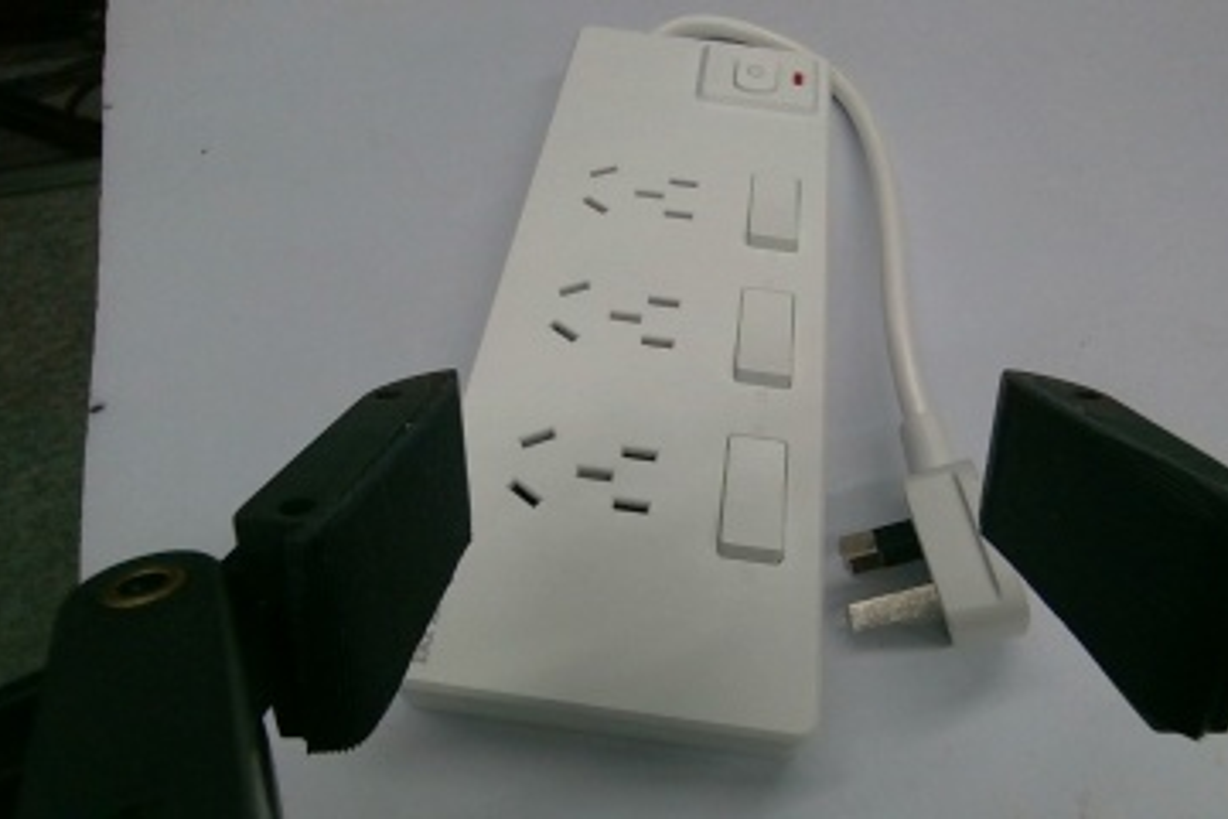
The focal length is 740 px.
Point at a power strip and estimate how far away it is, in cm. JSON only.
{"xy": [625, 622], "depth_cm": 14.9}
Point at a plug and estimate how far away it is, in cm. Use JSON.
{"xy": [973, 598], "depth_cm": 14.7}
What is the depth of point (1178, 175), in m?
0.26
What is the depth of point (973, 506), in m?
0.15
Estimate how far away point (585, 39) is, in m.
0.24
